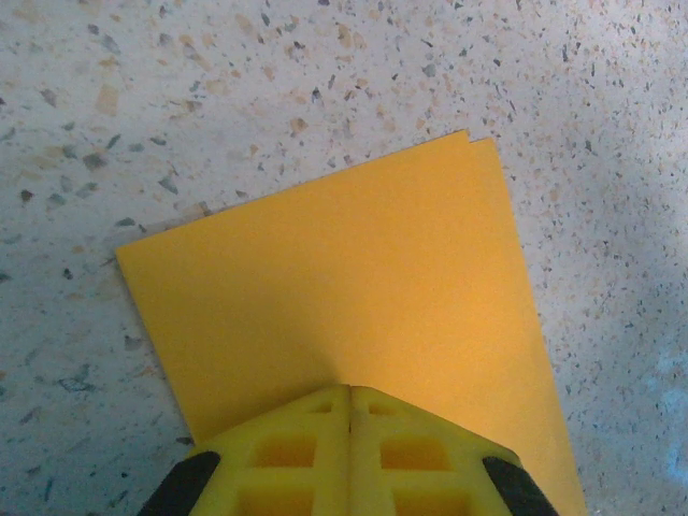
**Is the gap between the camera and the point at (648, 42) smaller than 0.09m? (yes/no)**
no

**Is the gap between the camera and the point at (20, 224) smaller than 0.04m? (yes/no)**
no

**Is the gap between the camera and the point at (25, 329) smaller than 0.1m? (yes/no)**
yes

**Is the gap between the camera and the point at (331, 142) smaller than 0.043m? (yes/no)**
no

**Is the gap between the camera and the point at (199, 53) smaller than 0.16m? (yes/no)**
yes

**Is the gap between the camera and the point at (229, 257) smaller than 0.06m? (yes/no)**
no

